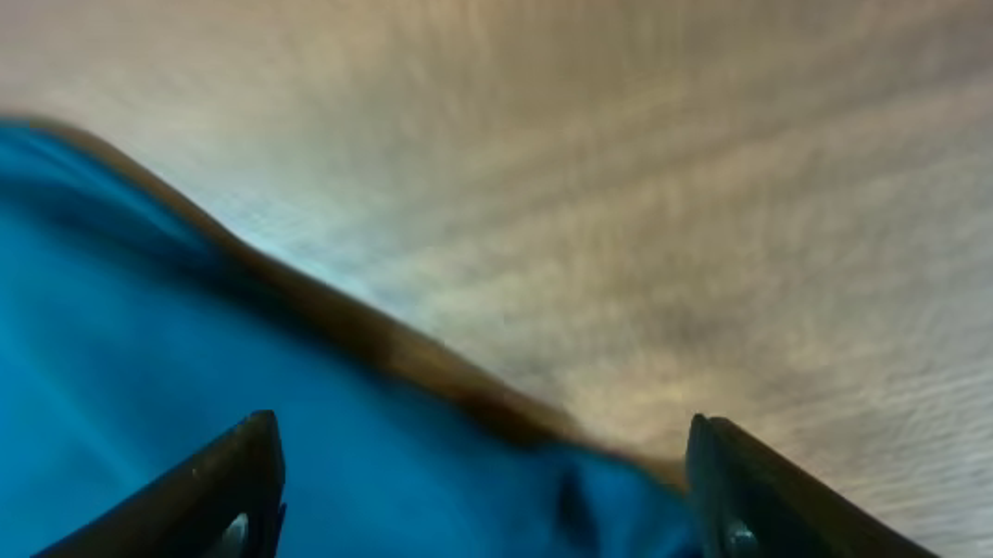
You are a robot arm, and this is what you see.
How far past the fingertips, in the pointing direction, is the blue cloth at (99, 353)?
8.8 centimeters
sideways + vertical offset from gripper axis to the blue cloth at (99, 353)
Left by 13.2 centimeters, down by 4.9 centimeters
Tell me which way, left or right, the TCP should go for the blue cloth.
Left
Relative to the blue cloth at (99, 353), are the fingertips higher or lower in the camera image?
Lower
